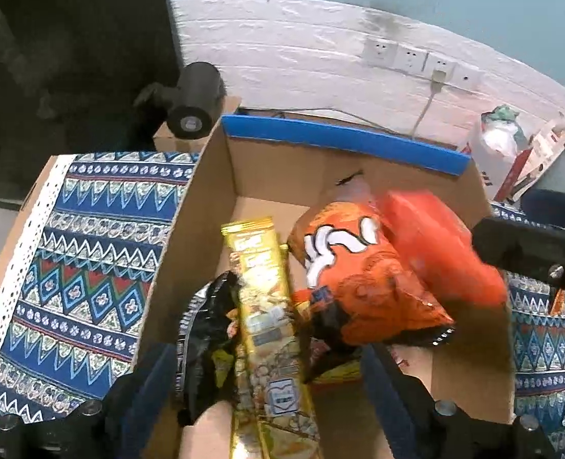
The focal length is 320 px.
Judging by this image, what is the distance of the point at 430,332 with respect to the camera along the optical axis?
6.06 inches

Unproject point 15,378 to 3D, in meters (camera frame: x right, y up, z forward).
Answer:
(-0.278, -0.147, 0.209)

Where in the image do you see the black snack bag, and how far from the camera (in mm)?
(208, 341), 183 mm

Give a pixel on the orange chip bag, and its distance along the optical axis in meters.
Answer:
(362,285), 0.174 meters

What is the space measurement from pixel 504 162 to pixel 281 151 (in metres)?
0.68

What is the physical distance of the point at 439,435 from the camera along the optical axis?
0.195ft

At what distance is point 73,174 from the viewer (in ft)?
1.14

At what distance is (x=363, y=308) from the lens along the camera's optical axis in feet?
0.56

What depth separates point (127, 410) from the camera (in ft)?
0.22

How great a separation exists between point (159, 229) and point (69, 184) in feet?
0.52

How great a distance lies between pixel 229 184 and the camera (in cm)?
29.9

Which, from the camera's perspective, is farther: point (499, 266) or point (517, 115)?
point (517, 115)

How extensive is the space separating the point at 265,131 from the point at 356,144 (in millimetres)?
77

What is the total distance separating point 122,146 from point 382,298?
26.14 inches

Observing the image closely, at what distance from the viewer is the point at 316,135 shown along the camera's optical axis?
252 mm

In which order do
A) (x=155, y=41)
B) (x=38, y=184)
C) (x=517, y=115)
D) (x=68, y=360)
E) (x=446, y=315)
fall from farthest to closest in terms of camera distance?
(x=517, y=115) → (x=155, y=41) → (x=38, y=184) → (x=68, y=360) → (x=446, y=315)

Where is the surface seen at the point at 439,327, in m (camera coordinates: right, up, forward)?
(0.086, -0.051, 0.150)

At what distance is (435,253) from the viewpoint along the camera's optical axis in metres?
0.17

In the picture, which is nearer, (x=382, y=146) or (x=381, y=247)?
(x=381, y=247)
